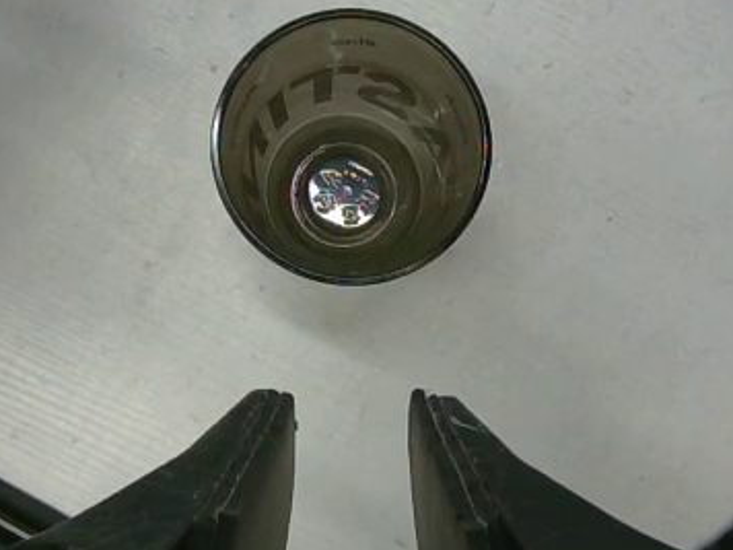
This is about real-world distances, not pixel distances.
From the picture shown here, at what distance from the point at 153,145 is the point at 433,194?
0.122m

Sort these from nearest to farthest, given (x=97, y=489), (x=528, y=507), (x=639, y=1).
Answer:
(x=528, y=507) < (x=97, y=489) < (x=639, y=1)

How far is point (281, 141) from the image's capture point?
0.321 metres

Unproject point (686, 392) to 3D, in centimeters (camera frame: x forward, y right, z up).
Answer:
(34.9, 13.7, -5.0)

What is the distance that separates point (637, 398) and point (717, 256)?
0.072 meters

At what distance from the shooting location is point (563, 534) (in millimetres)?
78

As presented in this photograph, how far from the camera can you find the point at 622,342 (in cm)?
34.9

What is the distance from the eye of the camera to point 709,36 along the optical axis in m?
0.361

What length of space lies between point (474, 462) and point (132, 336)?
0.859 ft

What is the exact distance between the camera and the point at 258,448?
107 millimetres

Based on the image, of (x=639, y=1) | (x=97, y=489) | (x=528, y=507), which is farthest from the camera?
(x=639, y=1)

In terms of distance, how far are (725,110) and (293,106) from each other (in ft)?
0.636

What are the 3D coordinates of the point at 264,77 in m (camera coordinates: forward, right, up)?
(0.269, -0.034, 0.066)

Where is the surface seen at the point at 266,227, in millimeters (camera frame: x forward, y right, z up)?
(301, -37, 18)

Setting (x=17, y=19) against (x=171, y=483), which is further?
(x=17, y=19)

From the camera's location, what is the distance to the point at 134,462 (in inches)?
13.20

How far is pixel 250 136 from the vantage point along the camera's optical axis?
283 millimetres

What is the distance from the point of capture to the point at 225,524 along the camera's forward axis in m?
0.081

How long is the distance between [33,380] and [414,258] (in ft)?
0.583

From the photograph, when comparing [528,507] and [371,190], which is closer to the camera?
[528,507]

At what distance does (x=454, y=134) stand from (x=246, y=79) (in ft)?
0.249

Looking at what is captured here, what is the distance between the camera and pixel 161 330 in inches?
13.38

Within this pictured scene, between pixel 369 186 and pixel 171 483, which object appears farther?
pixel 369 186
